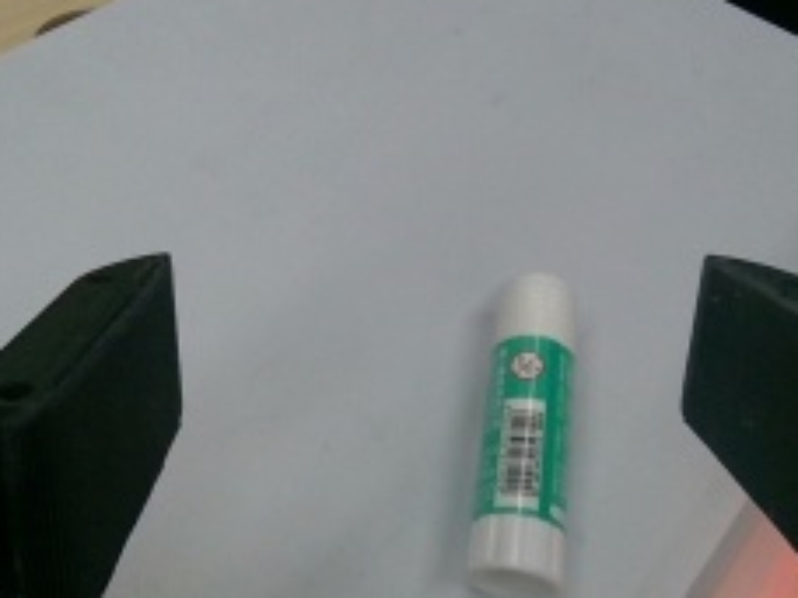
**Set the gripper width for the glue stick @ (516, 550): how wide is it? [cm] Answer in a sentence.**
To grasp the glue stick @ (516, 550), the gripper must open about 2.2 centimetres.

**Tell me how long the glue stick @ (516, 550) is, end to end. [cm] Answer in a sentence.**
The longest measurement of the glue stick @ (516, 550) is around 9.7 centimetres.

